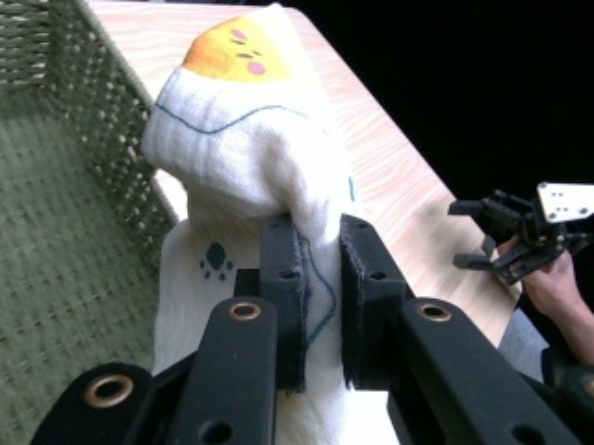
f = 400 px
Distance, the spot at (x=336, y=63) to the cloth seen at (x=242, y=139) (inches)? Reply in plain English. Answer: From the spot at (x=336, y=63) to the cloth seen at (x=242, y=139) it is 25.1 inches.
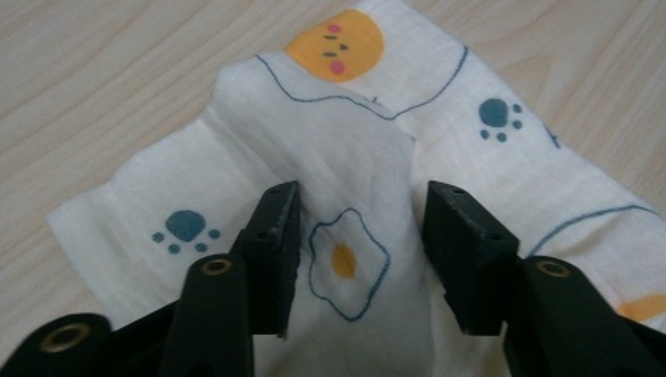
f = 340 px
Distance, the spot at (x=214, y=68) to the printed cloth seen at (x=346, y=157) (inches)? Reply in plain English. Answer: From the spot at (x=214, y=68) to the printed cloth seen at (x=346, y=157) it is 3.0 inches.
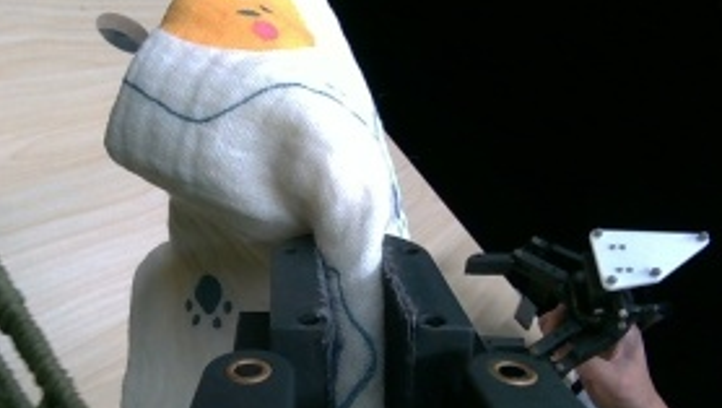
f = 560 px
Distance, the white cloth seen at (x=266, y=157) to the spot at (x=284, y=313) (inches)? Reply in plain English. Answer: From the white cloth seen at (x=266, y=157) to the spot at (x=284, y=313) it is 1.2 inches.
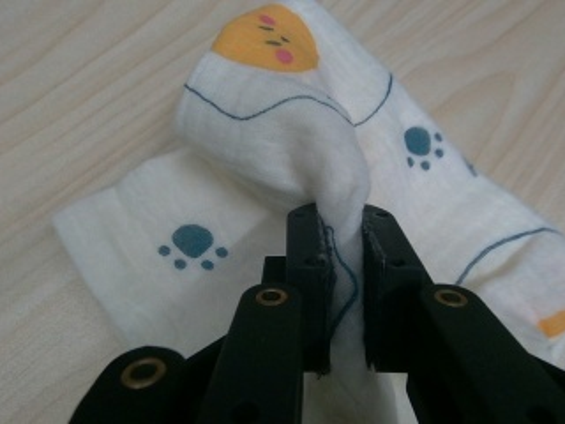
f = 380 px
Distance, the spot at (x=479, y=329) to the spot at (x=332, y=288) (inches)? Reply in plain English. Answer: From the spot at (x=479, y=329) to the spot at (x=332, y=288) it is 1.4 inches.
